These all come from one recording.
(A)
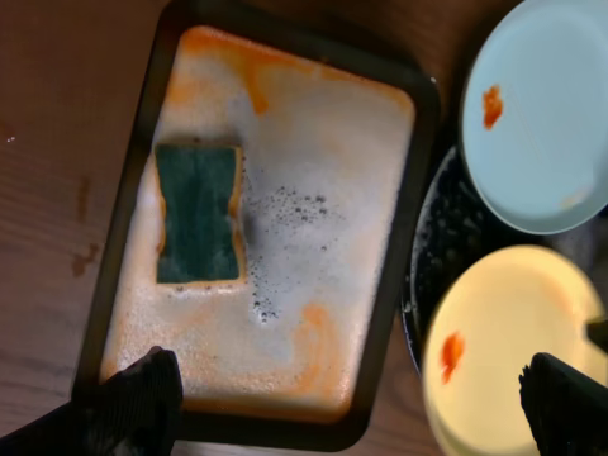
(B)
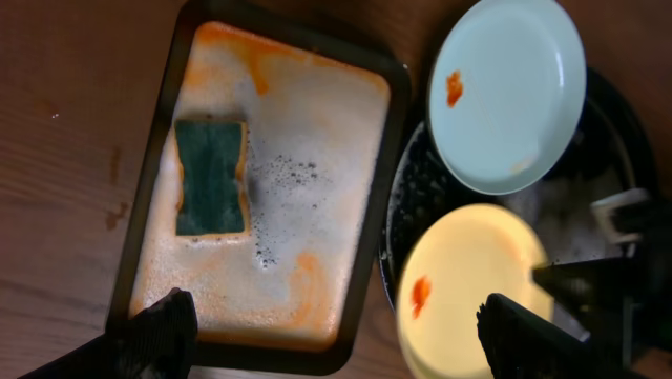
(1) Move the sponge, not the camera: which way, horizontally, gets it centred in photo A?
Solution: Right.
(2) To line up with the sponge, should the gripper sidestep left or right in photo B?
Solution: Left.
